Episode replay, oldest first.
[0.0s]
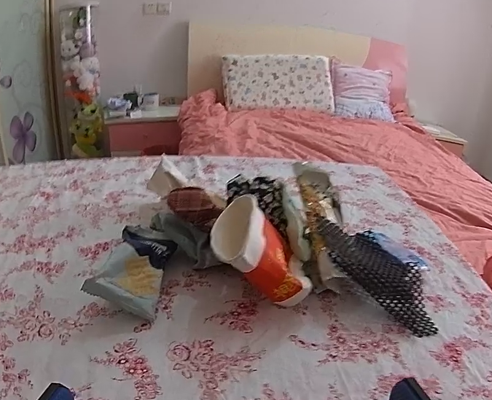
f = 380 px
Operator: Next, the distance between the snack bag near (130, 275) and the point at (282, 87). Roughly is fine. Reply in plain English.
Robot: About 206cm, straight-line.
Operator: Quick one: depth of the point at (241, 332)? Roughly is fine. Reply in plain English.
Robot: That's 29cm.
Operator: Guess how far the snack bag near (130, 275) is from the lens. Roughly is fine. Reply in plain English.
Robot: Approximately 30cm.
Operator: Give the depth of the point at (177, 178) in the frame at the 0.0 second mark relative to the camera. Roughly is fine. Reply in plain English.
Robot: The depth is 42cm.
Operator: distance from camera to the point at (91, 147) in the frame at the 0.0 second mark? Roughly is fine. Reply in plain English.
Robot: Around 227cm.
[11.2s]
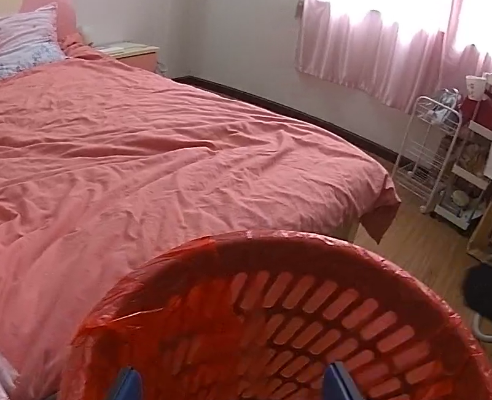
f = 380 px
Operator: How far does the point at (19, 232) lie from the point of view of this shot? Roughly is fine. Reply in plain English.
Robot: I'd estimate 63cm.
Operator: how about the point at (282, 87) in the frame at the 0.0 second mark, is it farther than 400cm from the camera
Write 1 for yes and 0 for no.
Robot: 0
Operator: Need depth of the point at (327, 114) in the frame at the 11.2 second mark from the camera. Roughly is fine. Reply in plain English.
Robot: It's 253cm away.
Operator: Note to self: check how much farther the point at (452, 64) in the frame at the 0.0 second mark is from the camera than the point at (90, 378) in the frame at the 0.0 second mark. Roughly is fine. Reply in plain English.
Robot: Around 235cm, I think.
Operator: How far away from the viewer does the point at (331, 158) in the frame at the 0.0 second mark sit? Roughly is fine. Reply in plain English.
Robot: 158cm or so.
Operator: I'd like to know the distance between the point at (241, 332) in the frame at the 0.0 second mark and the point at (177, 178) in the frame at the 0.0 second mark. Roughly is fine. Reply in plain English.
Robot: About 20cm, straight-line.
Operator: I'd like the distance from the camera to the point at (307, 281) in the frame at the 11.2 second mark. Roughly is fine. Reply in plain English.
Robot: Close to 31cm.
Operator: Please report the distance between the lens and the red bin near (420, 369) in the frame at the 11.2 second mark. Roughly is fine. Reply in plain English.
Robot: Estimated at 26cm.
